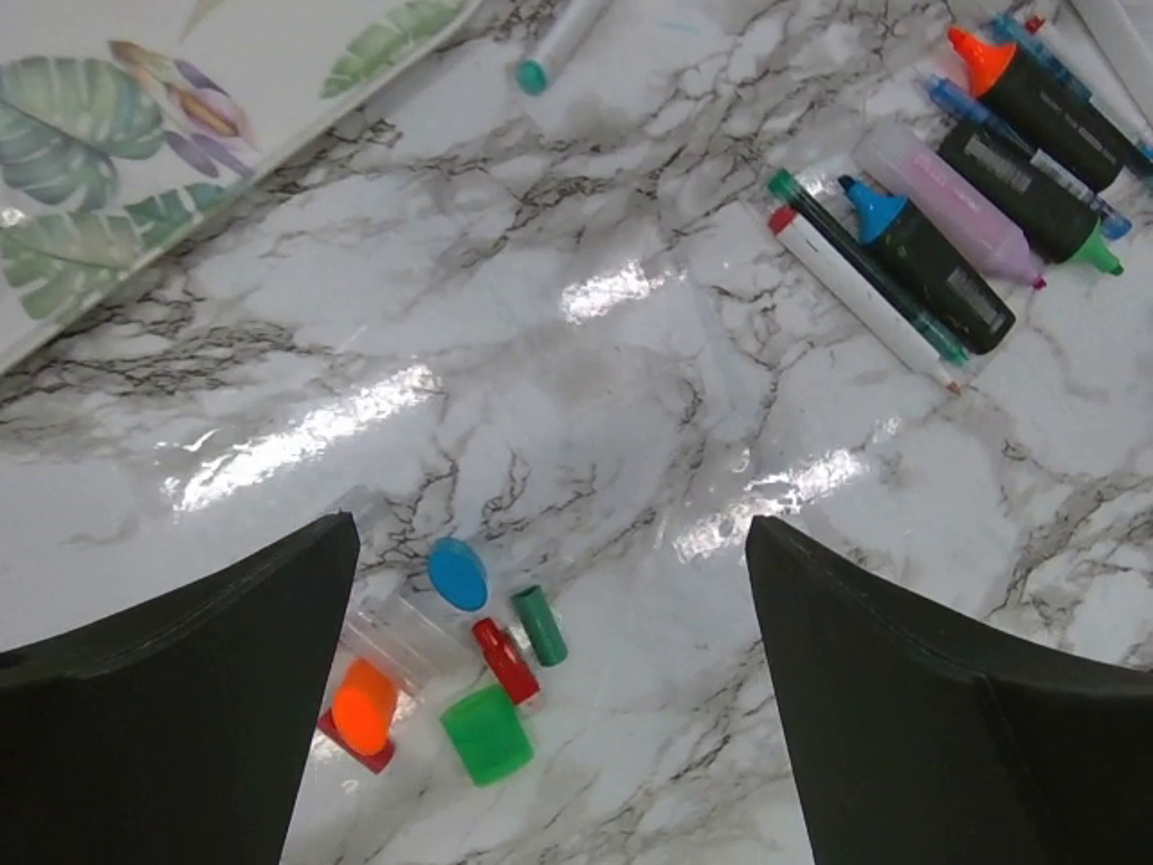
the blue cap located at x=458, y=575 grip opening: 18mm.
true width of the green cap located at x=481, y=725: 26mm.
